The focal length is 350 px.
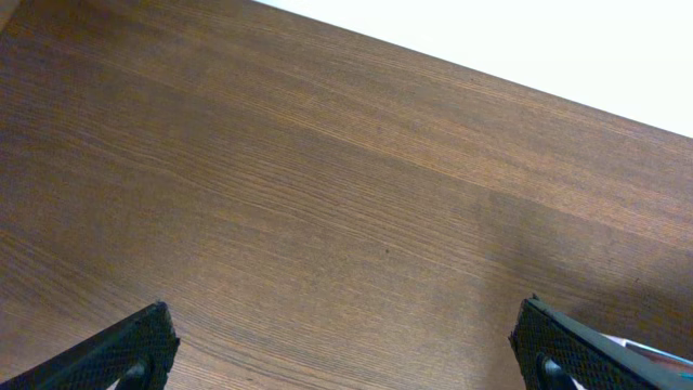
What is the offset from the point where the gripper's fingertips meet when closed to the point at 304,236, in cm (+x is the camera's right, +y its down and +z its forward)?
(-4.7, 1.2, 29.7)

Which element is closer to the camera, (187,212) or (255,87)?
(187,212)

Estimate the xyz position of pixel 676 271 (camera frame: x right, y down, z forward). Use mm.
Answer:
(386, 89, 409)

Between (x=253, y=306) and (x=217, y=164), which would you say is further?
(x=217, y=164)

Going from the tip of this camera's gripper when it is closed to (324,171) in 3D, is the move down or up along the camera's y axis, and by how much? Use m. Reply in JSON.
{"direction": "up", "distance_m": 0.062}

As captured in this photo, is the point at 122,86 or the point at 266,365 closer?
the point at 266,365

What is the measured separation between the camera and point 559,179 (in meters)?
0.427

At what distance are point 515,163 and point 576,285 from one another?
6.13 inches

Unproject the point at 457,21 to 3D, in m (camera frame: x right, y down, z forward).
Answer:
(0.125, -0.198, 0.396)

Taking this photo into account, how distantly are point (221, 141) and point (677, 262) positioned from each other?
21.91 inches

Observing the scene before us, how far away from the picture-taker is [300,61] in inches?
17.43

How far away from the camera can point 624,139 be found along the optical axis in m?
0.445

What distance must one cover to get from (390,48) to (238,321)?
37.5 cm

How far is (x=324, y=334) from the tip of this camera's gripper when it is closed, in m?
0.298

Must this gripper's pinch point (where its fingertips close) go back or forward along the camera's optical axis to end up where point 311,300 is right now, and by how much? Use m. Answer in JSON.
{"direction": "forward", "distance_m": 0.282}

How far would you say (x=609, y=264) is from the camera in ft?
1.330

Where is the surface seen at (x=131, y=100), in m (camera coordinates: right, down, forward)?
(-0.259, -0.114, 0.418)

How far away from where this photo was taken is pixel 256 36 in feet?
1.467

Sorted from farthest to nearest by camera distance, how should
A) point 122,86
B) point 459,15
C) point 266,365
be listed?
point 122,86 > point 459,15 > point 266,365

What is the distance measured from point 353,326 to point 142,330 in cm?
31.7

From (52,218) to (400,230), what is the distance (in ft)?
1.260

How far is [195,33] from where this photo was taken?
1.455 feet

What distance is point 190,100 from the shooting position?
0.422 metres

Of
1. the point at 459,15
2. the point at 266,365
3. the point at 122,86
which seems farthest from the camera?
the point at 122,86

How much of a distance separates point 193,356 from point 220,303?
0.058 m

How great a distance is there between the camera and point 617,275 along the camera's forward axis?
15.87 inches

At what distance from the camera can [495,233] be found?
406 millimetres
